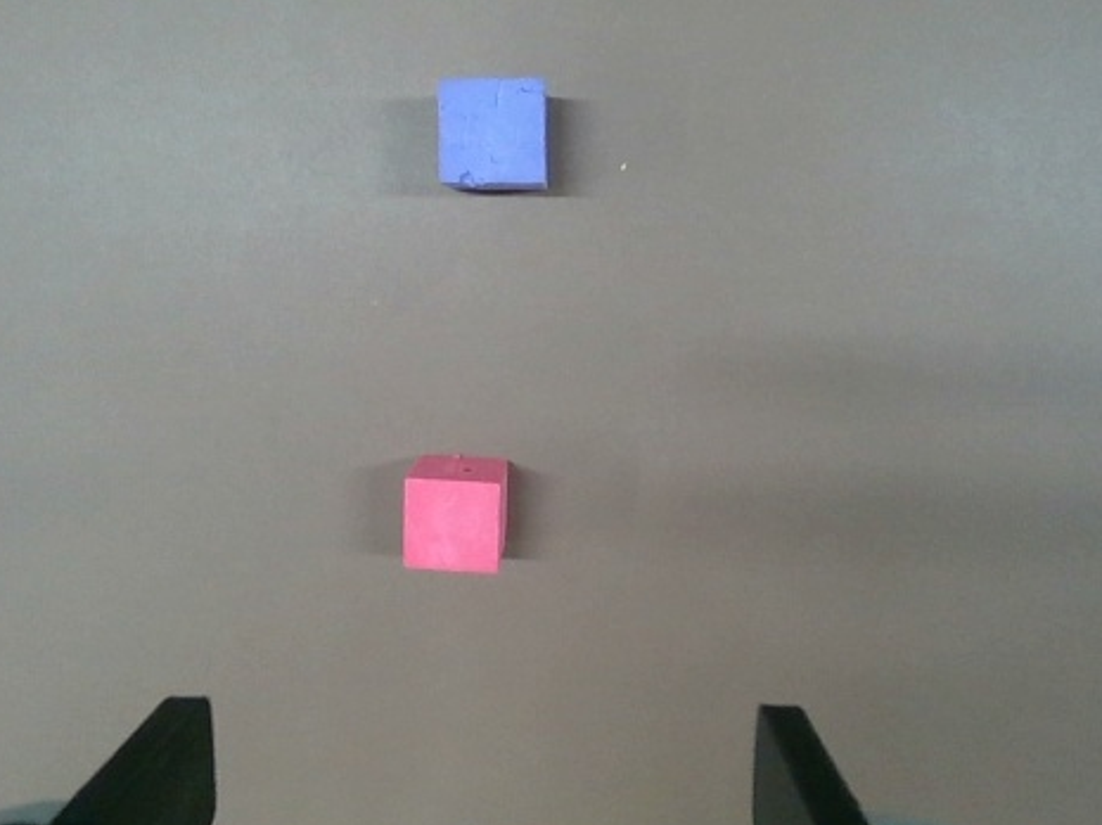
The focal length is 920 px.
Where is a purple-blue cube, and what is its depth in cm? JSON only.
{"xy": [491, 114], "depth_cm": 53.0}
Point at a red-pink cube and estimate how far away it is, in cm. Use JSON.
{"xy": [453, 494], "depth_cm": 56.9}
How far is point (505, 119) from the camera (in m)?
0.530
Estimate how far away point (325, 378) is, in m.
0.617
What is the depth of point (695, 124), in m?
0.581
